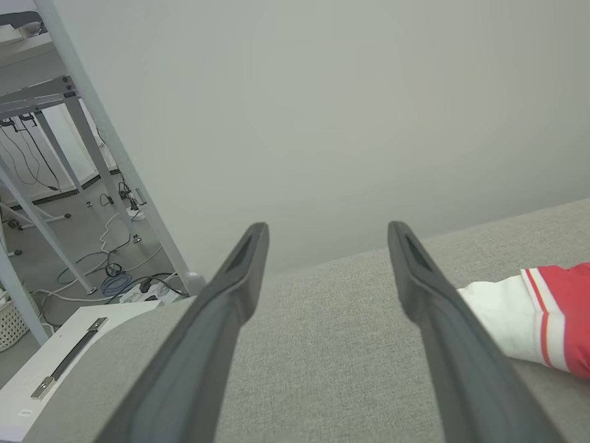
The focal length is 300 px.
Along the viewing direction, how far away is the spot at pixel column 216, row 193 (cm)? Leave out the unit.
58
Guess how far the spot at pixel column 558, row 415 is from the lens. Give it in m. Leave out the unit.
0.18
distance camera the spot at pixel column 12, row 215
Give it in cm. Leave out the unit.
219
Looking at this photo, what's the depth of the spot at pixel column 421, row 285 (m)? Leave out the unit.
0.08
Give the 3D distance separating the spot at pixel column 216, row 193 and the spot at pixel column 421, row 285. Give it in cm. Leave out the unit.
55
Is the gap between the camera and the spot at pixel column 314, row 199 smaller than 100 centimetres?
Yes
